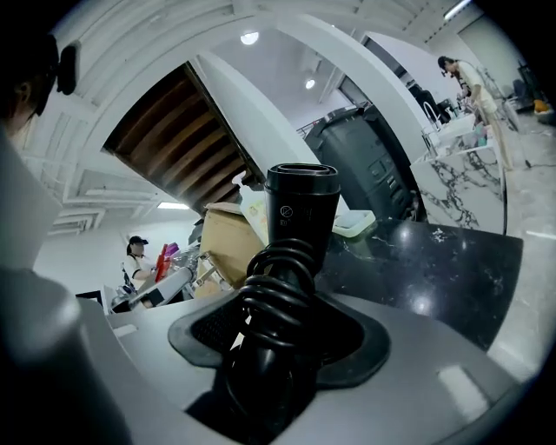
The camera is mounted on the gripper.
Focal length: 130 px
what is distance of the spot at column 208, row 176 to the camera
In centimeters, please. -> 190.0 centimeters.
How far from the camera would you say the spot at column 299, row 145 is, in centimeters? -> 67.5 centimeters.
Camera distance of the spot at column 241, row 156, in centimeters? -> 188.6 centimeters.
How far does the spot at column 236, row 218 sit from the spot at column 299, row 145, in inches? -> 21.7 inches.
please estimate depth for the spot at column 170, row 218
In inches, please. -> 116.8 inches.
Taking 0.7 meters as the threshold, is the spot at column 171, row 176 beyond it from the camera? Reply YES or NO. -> YES.
